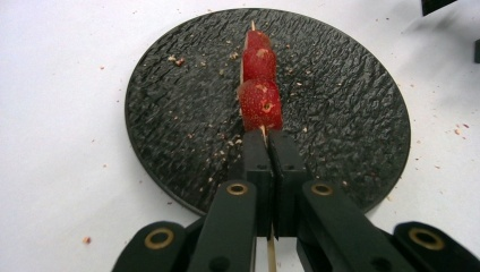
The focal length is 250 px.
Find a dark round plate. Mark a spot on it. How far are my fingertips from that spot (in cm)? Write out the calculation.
Where the fingertips would meet: at (261, 152), depth ≈ 11.4 cm
Dark round plate: at (346, 126), depth ≈ 18.6 cm
Ahead = object depth - fingertip depth = 18.6 - 11.4 = 7.2 cm
Right of the fingertips ≈ 7.1 cm
Down from the fingertips ≈ -1.5 cm
Straight-line distance = √(ahead² + right² + down²) = √(7.2² + 7.1² + (-1.5)²) = 10.2 cm
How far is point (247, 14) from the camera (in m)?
0.237
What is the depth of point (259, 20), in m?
0.237
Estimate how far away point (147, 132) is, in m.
0.162
